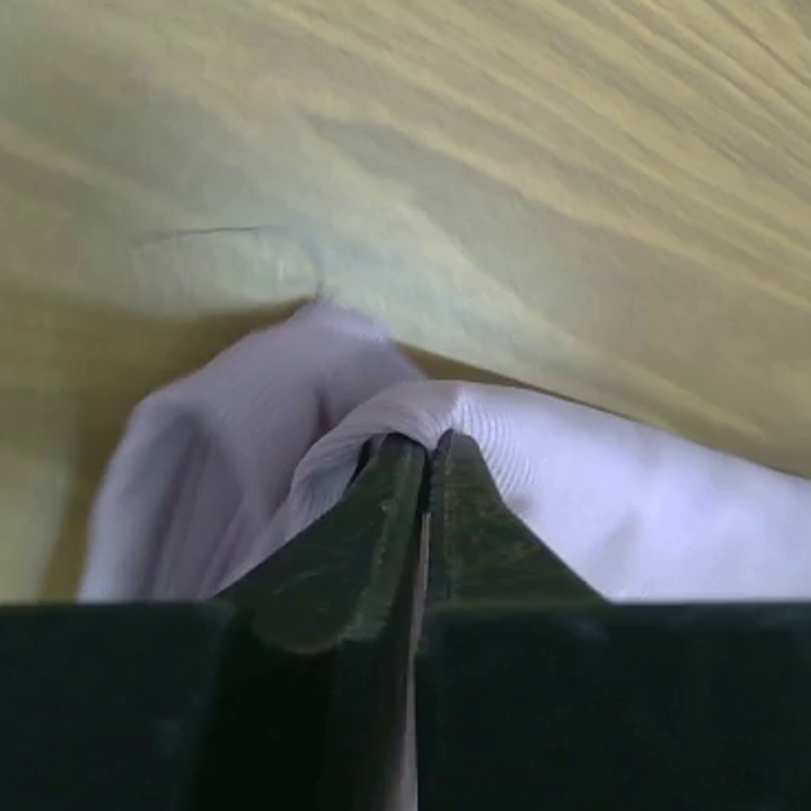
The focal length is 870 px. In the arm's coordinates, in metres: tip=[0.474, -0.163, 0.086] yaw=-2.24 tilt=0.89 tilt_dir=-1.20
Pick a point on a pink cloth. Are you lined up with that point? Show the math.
Pink cloth: pixel (237, 454)
Where the gripper would land, going straight down: (335, 405)
Offset right in the picture ≈ -0.023 m
Offset up in the picture ≈ -0.007 m
Picture right, in the arm's axes = (cos(yaw), sin(yaw)) = (cos(-2.24), sin(-2.24)) = (-0.620, -0.784)
Picture up, in the arm's axes = (-sin(yaw), cos(yaw)) = (0.784, -0.620)
Move = offset right × picture right + offset up × picture up = -0.023 × (-0.620, -0.784) + (-0.007) × (0.784, -0.620) = (0.009, 0.022) m
Target = tip + move = (0.474, -0.163) + (0.009, 0.022) = (0.483, -0.141) m
Length of the move = √(0.009² + 0.022²) = 0.024 m
Lined up (within 0.02 m)? 0.024 ≥ 0.02, so no
